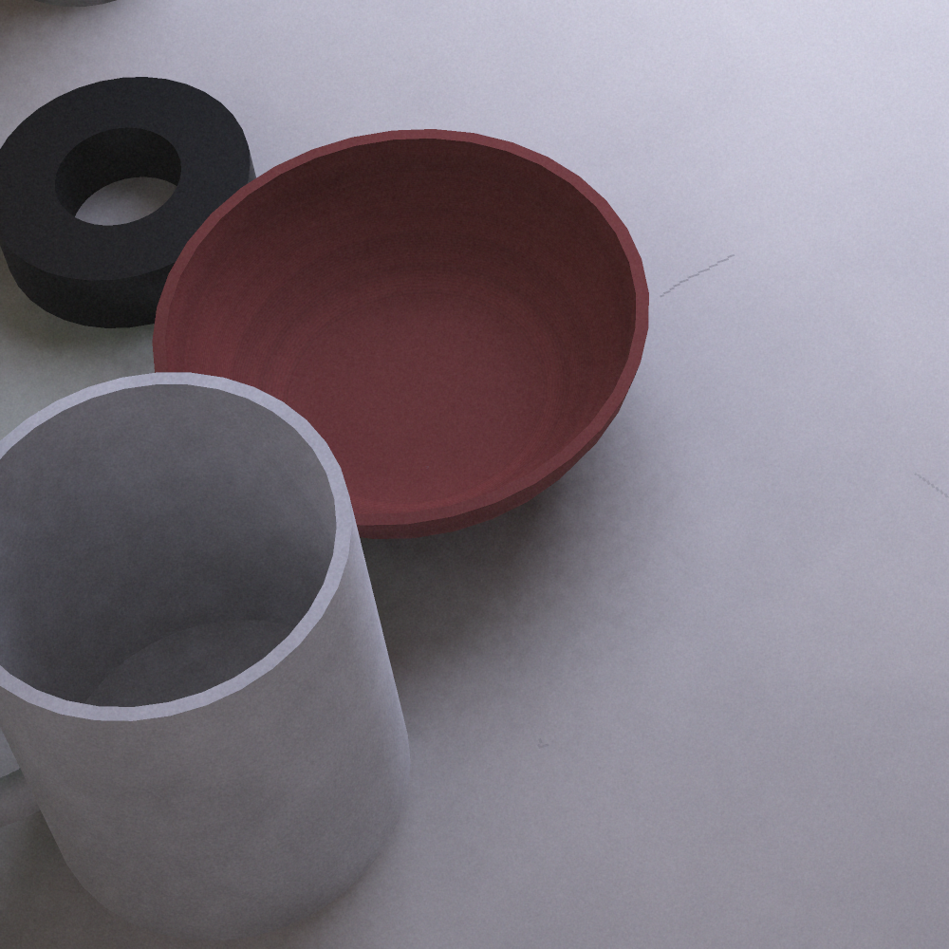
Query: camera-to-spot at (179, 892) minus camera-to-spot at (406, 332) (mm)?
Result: -101
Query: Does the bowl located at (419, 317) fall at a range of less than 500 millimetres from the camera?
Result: no
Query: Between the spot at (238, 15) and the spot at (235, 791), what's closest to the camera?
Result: spot at (235, 791)
